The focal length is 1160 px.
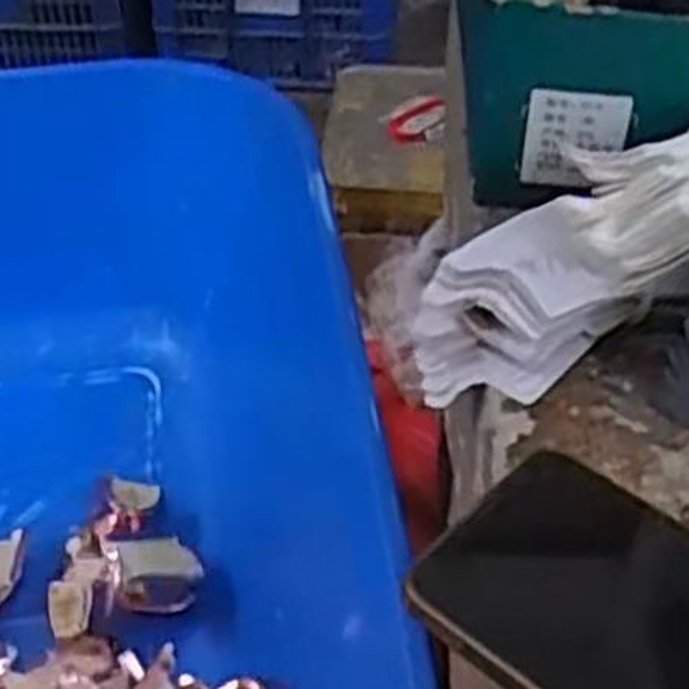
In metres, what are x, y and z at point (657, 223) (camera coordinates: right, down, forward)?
(0.105, -0.040, 0.386)

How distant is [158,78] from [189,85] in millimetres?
21

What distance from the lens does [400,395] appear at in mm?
1043

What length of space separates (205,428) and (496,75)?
36.9 centimetres

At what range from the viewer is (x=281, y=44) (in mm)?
1968

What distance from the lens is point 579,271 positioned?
1.367 ft

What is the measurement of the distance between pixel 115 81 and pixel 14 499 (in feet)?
0.870

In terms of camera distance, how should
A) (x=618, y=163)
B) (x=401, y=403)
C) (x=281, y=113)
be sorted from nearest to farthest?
(x=618, y=163) < (x=281, y=113) < (x=401, y=403)

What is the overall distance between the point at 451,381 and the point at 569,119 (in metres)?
0.122

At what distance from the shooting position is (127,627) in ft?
2.012

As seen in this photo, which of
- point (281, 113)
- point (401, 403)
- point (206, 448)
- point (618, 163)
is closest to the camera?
point (618, 163)

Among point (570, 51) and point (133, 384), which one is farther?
point (133, 384)

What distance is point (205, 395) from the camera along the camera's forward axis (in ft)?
2.498

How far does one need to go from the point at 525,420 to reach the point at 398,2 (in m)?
1.989

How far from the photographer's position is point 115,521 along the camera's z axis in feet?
2.084

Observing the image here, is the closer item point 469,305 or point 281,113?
point 469,305

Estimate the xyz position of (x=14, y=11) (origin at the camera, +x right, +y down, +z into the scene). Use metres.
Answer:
(-0.540, -0.545, 1.884)

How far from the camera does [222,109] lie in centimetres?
71.4

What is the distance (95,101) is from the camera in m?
0.741

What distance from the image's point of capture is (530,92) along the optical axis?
457 millimetres

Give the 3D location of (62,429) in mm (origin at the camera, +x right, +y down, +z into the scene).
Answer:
(-178, 53, 749)

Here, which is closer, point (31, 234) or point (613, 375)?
point (613, 375)

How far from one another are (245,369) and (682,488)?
1.332ft
